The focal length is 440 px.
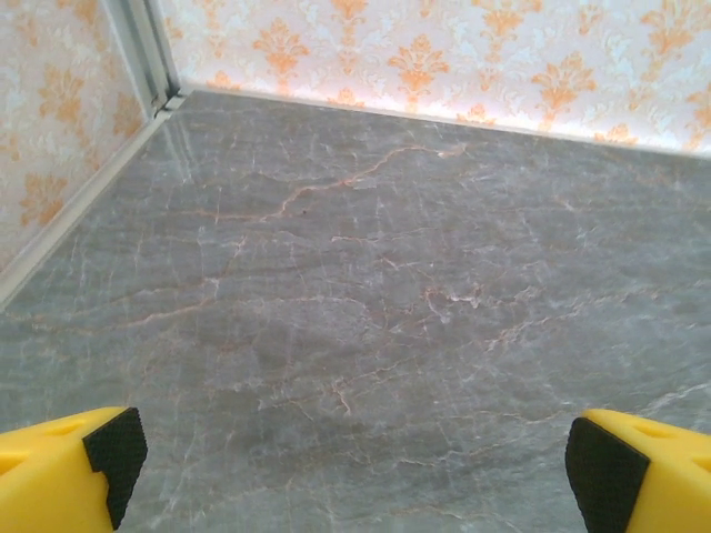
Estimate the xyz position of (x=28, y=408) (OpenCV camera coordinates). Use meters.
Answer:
(-0.177, 0.077, 0.238)

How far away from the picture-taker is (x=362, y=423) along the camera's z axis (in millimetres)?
237

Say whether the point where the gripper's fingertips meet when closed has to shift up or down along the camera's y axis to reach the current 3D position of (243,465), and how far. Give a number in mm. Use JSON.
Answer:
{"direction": "down", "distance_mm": 66}

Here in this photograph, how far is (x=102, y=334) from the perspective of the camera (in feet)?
0.881

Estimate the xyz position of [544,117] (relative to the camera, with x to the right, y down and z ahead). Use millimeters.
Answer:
(199, -154, 444)

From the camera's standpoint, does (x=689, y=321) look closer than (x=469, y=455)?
No

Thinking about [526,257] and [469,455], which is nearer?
[469,455]

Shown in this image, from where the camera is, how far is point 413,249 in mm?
322

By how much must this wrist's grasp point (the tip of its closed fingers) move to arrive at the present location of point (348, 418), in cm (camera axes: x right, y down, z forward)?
(-0.2, 4.8, 14.6)

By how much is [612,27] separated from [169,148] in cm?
40.5

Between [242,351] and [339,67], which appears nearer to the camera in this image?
[242,351]

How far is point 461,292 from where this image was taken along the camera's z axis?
29.7cm

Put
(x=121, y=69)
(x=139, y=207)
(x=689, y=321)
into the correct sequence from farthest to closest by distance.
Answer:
(x=121, y=69)
(x=139, y=207)
(x=689, y=321)

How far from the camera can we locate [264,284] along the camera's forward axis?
297 mm

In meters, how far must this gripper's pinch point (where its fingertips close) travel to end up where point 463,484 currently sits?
0.156

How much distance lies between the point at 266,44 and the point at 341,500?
0.426 m

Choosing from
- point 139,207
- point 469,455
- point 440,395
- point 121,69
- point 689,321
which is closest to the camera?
point 469,455

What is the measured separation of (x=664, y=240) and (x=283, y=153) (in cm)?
31.9

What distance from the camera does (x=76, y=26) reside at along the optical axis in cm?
37.1

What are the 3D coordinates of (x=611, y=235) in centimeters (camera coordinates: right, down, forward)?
(20.2, -2.4, 33.6)

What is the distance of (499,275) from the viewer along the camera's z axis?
0.307m

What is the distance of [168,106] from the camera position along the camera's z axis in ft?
1.520

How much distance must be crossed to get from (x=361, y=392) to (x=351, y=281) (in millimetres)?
81

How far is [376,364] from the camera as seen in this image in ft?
0.855

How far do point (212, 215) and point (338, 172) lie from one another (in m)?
0.112

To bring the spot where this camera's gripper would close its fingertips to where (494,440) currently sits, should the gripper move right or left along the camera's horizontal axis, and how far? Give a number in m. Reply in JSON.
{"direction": "right", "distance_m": 0.076}

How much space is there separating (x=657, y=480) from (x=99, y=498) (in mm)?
96
